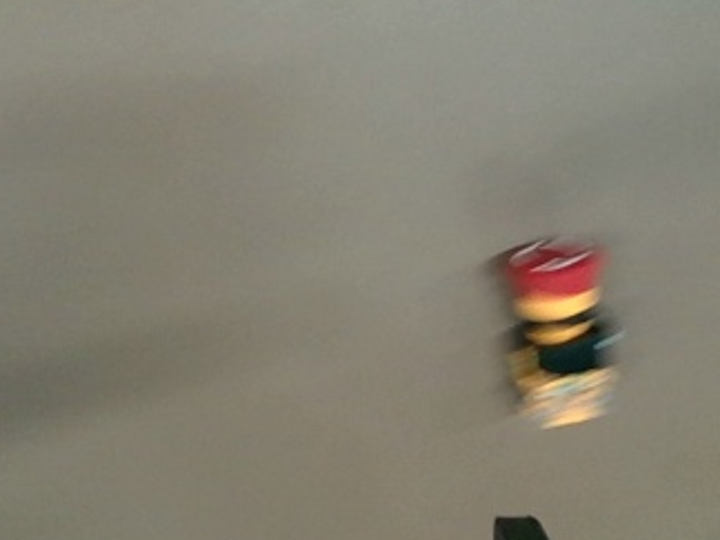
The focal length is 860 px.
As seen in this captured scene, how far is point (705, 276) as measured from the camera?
413mm

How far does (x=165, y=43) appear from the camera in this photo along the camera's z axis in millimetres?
347

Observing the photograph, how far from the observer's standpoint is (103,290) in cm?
37.4

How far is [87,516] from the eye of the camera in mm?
405

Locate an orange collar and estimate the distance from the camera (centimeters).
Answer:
(558,330), 38.2 centimeters

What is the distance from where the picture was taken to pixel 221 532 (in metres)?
0.42

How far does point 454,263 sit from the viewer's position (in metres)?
0.39

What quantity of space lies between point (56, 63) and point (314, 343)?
166mm

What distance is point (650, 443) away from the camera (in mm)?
435

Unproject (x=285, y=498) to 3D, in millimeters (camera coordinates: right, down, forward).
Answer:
(-36, 109, 416)

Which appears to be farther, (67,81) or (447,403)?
(447,403)

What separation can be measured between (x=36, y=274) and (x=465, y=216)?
0.19 metres

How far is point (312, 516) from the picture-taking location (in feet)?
1.38

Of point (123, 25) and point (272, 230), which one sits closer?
point (123, 25)

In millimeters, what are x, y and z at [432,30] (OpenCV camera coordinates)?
(30, -102, 361)

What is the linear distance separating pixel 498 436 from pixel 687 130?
16.6 centimetres

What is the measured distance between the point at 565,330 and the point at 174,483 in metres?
0.19

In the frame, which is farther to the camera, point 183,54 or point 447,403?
point 447,403
